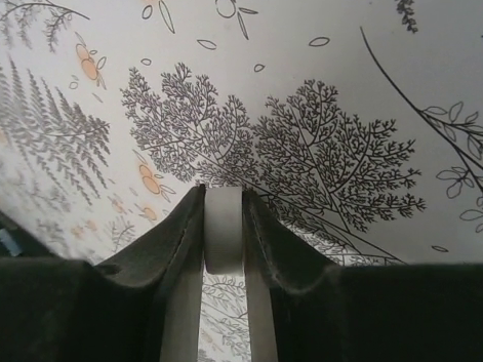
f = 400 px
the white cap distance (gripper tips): 0.020 m.
